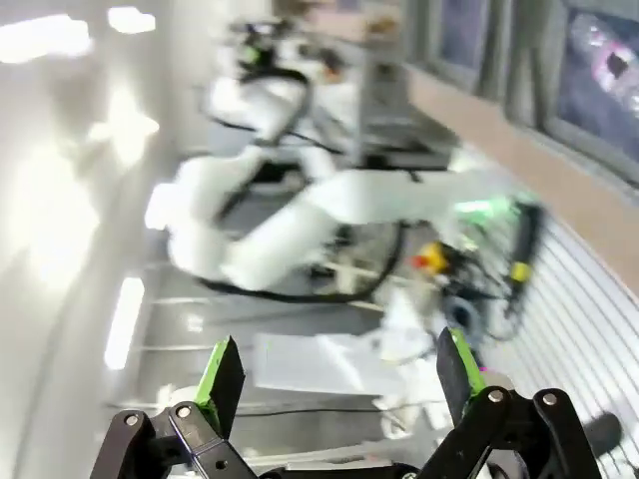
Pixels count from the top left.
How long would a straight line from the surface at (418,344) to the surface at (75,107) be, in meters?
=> About 2.771 meters.
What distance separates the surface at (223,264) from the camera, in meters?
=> The camera is 0.789 meters from the surface at (223,264).
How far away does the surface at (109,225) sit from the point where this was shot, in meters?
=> About 2.867 meters from the camera.
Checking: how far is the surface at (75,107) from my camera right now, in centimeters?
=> It's 218.0 centimeters away.
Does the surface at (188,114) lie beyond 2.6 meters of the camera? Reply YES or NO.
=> YES.
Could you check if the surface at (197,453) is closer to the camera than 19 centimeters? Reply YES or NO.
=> YES.
